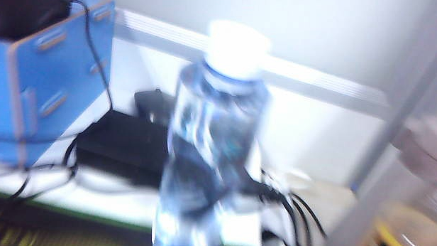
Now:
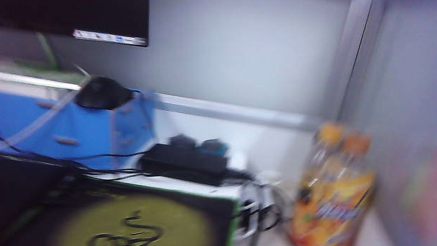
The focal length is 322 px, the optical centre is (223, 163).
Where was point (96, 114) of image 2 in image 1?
out of view
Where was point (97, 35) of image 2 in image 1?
out of view
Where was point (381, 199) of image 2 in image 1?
out of view
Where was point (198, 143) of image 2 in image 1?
hidden
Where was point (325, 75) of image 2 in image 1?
[408, 21]
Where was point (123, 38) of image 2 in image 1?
out of view
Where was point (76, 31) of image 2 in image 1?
out of view
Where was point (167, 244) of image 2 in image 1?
out of view
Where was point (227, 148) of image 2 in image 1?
hidden
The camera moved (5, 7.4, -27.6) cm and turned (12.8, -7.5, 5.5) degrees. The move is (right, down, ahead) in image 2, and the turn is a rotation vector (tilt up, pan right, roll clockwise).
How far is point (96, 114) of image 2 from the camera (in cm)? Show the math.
In image 1: out of view, so can't triangulate
Estimated depth ~ 54.1 cm
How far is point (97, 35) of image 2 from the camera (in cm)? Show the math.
In image 1: out of view, so can't triangulate
Estimated depth ~ 58.8 cm
